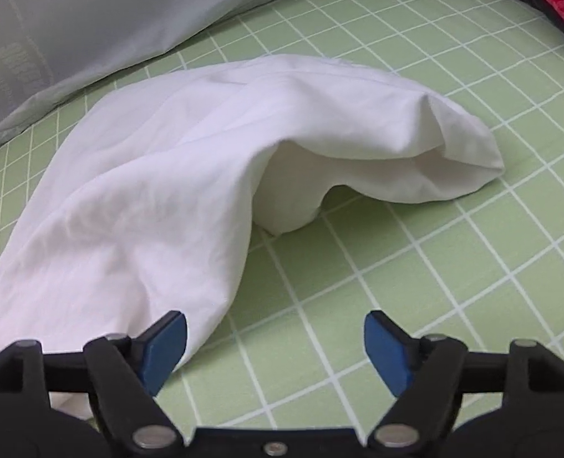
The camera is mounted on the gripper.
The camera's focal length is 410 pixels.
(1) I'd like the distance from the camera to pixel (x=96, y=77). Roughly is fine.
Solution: 15in
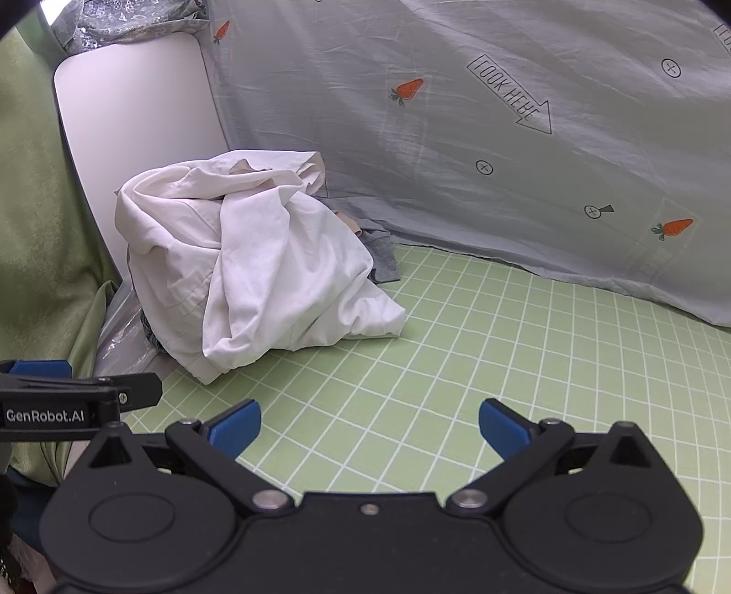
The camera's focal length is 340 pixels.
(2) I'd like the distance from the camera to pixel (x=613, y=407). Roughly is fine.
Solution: 12in
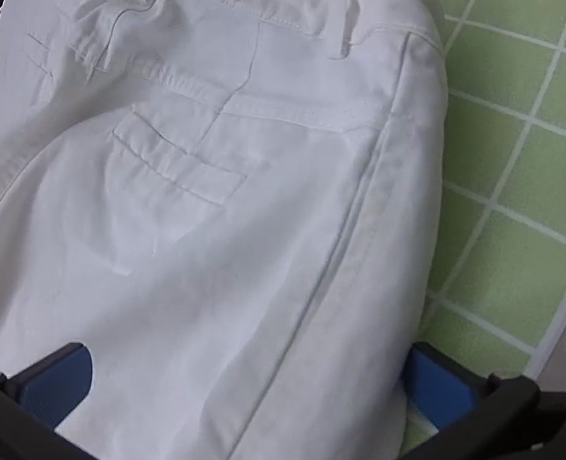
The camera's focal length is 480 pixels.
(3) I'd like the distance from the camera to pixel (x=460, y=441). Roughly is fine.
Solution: 3in
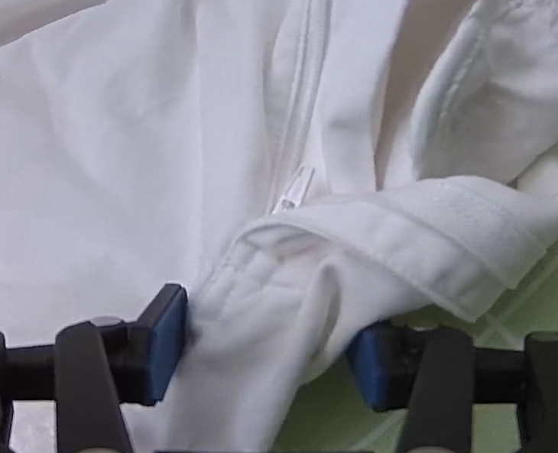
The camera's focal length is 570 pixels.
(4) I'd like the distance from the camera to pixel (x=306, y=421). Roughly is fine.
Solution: 7in
